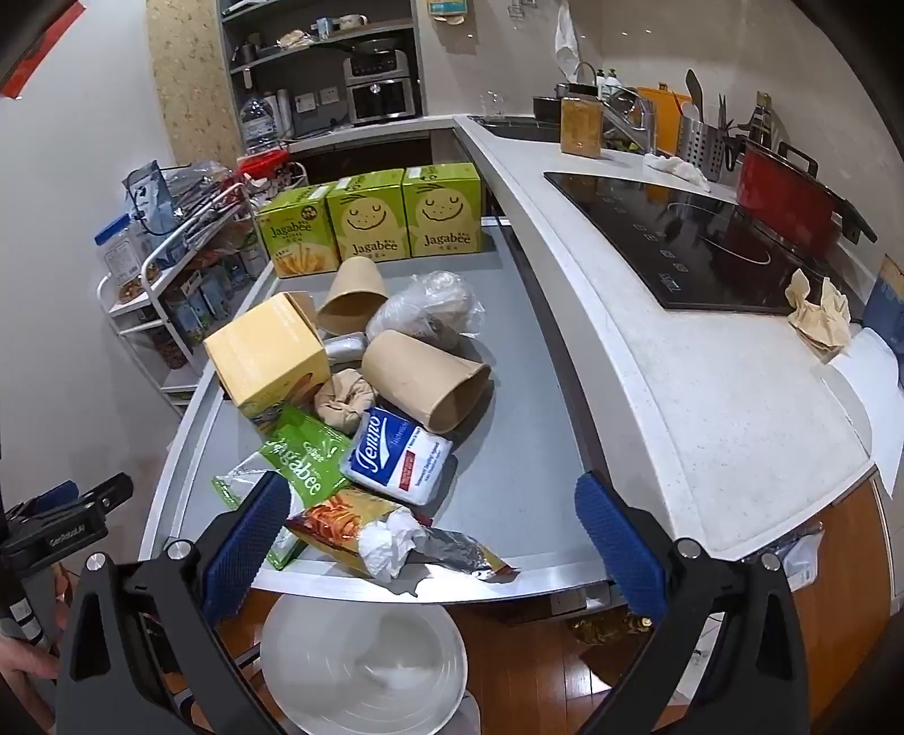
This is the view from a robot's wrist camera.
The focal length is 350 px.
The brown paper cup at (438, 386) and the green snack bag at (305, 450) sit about 12.1 cm from each other.
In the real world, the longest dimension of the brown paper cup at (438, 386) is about 10.0 cm.
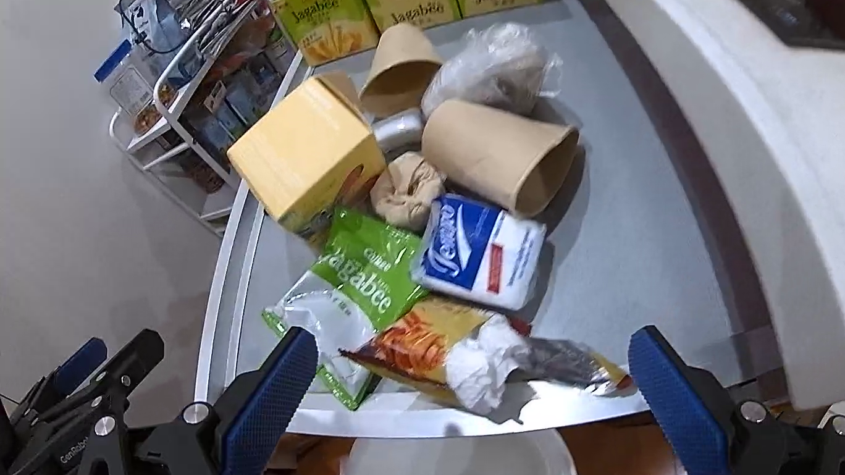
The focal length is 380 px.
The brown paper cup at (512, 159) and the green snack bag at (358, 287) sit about 12.9 cm from each other.
